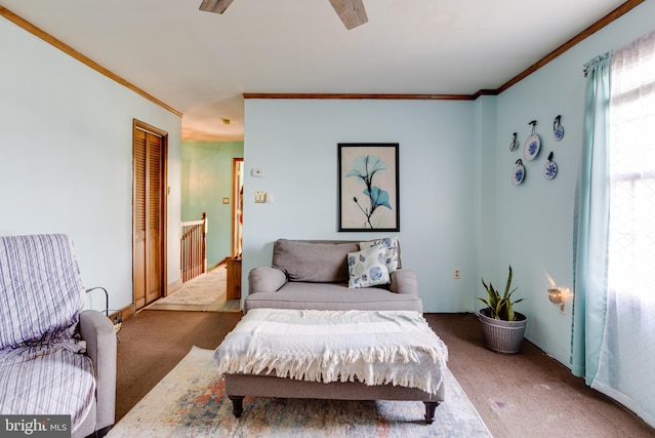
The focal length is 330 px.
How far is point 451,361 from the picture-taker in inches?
101

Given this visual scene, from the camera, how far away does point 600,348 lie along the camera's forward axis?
2054 millimetres

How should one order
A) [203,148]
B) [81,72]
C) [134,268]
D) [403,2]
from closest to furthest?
1. [403,2]
2. [81,72]
3. [134,268]
4. [203,148]

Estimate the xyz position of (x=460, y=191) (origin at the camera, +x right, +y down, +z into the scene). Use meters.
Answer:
(1.48, -0.31, 3.70)

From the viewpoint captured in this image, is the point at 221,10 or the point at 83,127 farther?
the point at 83,127

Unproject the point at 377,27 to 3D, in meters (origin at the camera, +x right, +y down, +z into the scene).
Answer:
(0.35, -1.32, 2.30)

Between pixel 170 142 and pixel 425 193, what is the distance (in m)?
3.27

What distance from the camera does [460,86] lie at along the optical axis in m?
3.43

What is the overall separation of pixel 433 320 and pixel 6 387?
3244mm

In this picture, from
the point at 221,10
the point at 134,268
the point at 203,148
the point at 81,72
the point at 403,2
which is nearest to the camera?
the point at 221,10

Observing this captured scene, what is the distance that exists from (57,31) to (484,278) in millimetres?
4313

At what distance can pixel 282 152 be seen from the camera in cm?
369

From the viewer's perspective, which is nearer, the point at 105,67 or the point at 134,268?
the point at 105,67

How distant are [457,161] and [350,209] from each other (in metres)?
1.32

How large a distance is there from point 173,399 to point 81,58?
2.78 m

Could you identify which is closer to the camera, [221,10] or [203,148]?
[221,10]

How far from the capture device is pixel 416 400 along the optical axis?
177 centimetres

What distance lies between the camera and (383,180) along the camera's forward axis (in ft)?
12.1

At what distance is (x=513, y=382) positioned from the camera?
2281 millimetres

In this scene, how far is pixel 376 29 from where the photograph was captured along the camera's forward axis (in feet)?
7.62

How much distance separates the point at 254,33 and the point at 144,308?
318 centimetres

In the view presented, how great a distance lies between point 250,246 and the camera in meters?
3.69

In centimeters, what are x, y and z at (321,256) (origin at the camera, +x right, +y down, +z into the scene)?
(-6, 37, 324)
